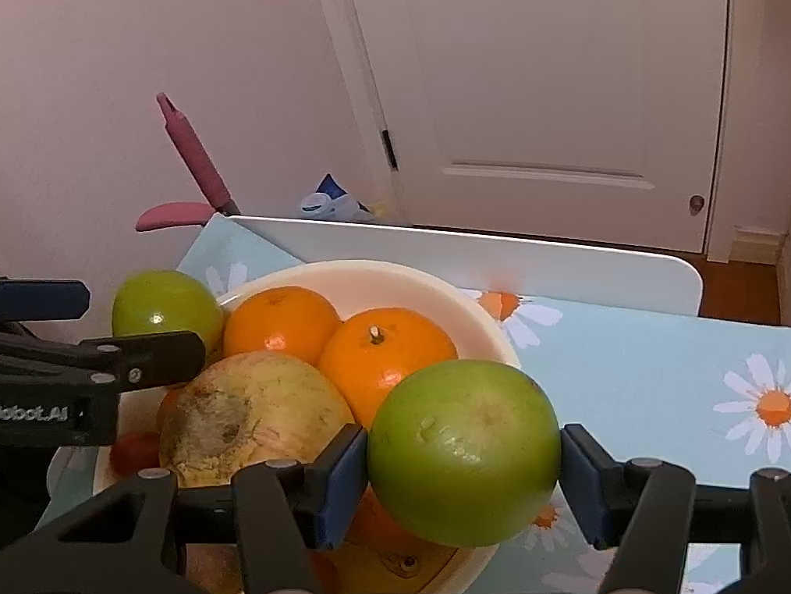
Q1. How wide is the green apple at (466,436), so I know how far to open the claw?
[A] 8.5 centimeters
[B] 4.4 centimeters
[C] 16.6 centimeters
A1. B

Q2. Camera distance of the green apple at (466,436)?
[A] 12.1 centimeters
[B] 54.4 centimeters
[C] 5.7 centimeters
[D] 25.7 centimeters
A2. A

